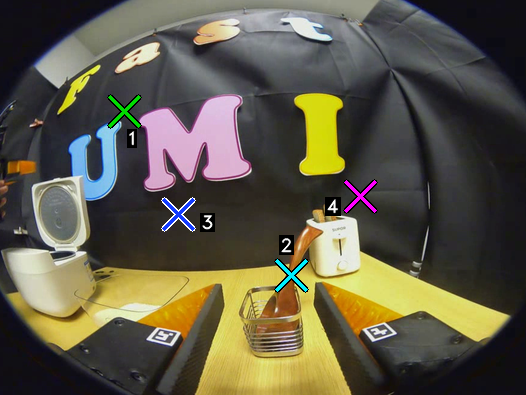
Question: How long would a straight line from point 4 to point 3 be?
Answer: 0.627 m.

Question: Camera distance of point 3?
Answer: 0.596 m.

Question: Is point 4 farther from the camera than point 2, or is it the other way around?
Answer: Point 4.

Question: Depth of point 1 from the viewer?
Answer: 0.514 m.

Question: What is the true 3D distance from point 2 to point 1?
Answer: 0.796 m.

